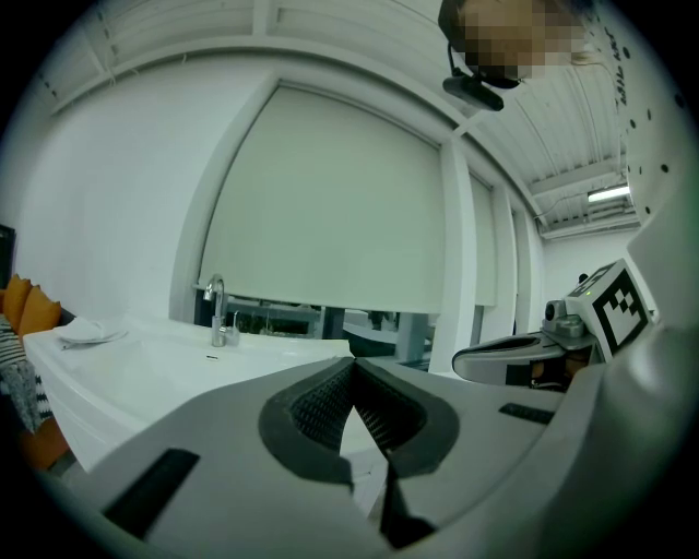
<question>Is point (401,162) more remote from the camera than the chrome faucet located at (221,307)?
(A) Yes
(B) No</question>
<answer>A</answer>
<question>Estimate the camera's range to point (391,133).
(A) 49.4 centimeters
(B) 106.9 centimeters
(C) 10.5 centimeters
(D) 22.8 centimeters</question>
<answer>B</answer>
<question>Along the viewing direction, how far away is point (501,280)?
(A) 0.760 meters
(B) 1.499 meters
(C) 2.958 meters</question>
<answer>B</answer>
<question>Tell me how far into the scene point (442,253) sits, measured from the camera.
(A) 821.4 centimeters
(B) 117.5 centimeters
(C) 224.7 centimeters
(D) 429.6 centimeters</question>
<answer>B</answer>
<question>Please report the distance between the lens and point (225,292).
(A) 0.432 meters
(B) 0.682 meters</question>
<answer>B</answer>
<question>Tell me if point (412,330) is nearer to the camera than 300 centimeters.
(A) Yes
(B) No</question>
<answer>A</answer>
